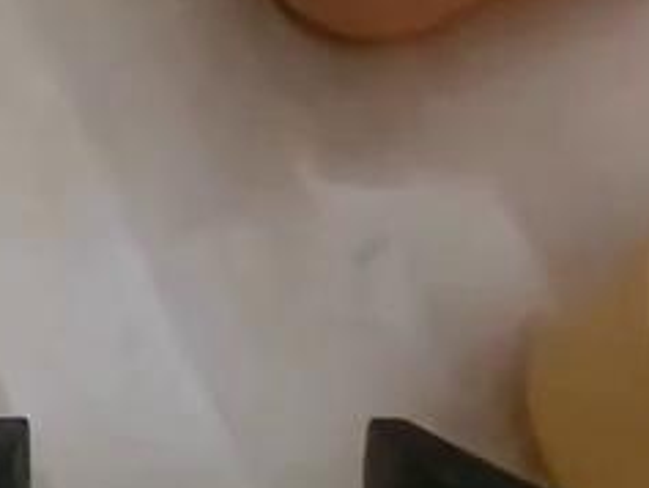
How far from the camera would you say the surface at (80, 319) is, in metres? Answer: About 0.213m from the camera.
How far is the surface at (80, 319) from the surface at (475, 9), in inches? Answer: It comes to 5.6in.
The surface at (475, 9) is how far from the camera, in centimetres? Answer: The camera is 26.9cm from the surface at (475, 9).
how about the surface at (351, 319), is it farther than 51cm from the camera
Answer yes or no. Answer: No.
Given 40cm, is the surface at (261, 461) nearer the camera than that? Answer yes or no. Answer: Yes.
